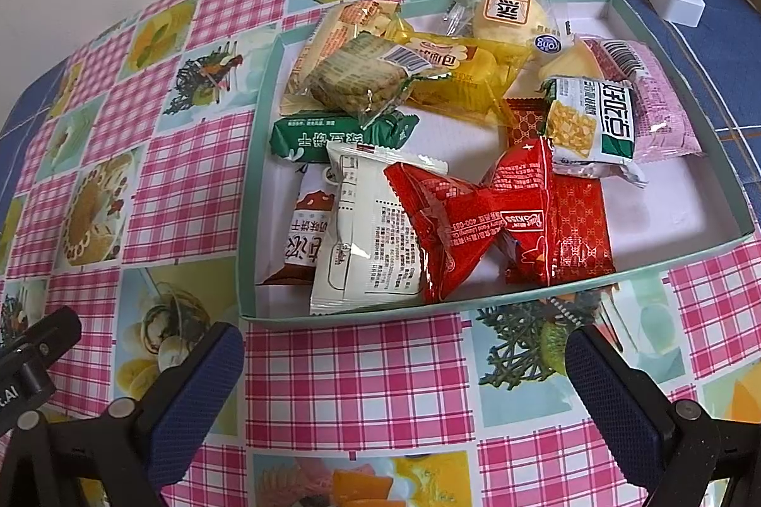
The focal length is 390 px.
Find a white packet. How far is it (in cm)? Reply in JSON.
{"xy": [371, 256], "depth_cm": 17.5}
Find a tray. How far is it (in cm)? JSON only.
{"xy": [690, 215], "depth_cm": 19.1}
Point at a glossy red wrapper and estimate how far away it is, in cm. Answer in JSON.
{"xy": [546, 221], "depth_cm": 16.9}
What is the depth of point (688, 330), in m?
0.165
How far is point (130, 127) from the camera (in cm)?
32.1
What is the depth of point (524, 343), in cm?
18.3
